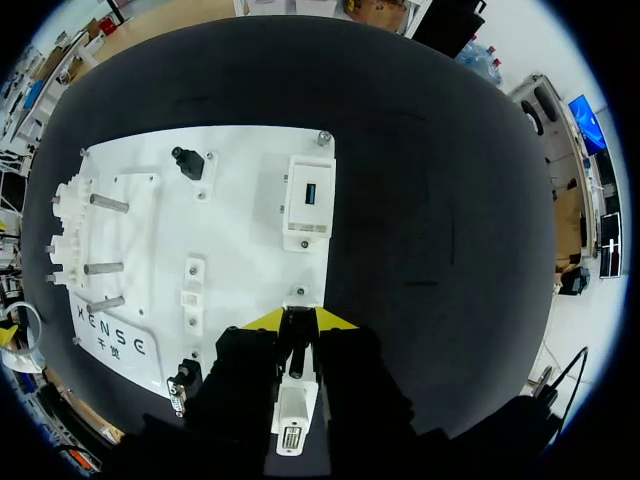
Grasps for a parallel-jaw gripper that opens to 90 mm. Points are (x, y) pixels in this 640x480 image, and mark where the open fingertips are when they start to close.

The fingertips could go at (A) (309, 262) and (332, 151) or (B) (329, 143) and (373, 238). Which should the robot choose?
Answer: A

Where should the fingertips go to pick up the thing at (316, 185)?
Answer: [[269, 197], [346, 205]]

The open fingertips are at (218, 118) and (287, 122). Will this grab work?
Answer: No

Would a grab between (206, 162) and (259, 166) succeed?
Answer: No

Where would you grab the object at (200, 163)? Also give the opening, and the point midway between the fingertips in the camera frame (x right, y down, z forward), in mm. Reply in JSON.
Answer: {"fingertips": [[167, 169], [231, 169]], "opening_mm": 52, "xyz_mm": [-76, -45, 125]}

